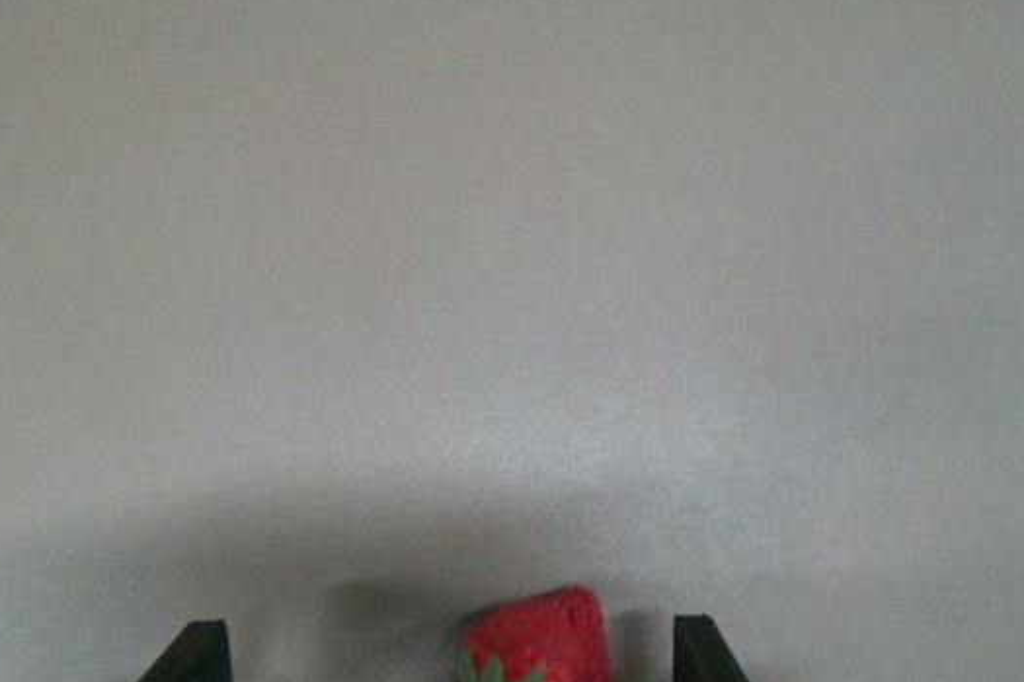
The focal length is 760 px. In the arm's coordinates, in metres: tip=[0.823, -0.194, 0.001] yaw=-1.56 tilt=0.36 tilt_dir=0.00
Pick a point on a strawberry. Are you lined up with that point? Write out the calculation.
Strawberry: pixel (531, 663)
Going straight down, the gripper lands at: (454, 639)
Error right in the image: about 0.016 m
Error up in the image: about -0.003 m
Image right, in the arm's axes = (cos(yaw), sin(yaw)) = (cos(-1.56), sin(-1.56)) = (0.011, -1.000)
Image up, in the arm's axes = (-sin(yaw), cos(yaw)) = (1.000, 0.011)
Move = error right * image right + error up * image up = 0.016 * (0.011, -1.000) + (-0.003) * (1.000, 0.011) = (-0.003, -0.016) m
Target = tip + move = (0.823, -0.194) + (-0.003, -0.016) = (0.820, -0.210) m
Distance to move = sqrt((-0.003)^2 + (-0.016)^2) = 0.016 m
Lined up (within 0.02 m)? 0.016 < 0.02, so yes
